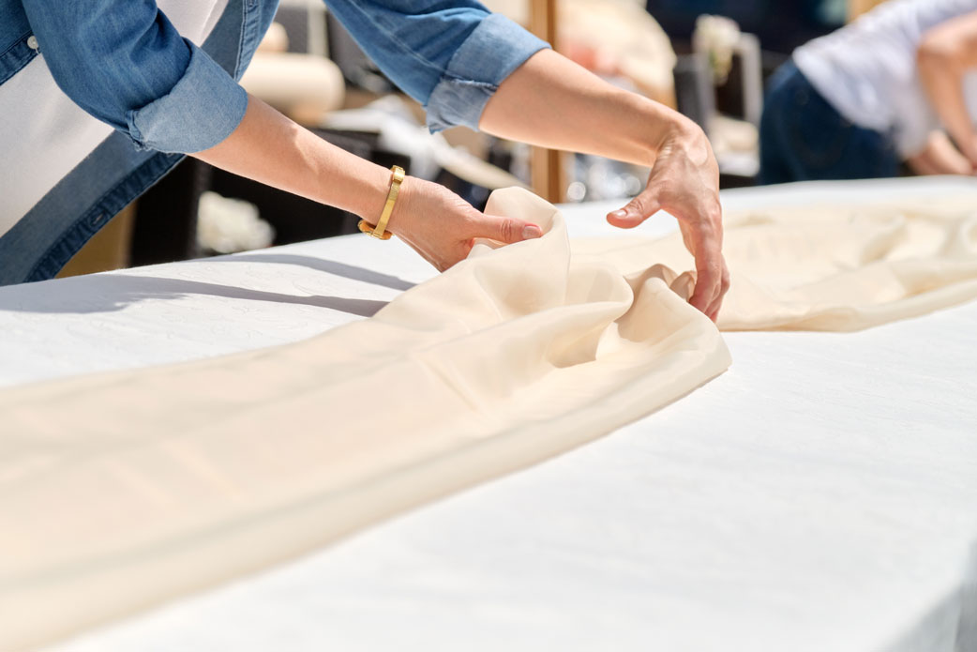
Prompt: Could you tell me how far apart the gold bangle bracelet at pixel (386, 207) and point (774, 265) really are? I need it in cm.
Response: 50.7

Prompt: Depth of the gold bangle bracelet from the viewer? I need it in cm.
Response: 121.1

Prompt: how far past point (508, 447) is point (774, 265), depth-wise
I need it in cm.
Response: 61.7

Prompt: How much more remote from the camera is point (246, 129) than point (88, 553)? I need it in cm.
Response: 35.8

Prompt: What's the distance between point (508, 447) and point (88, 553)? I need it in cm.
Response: 26.2

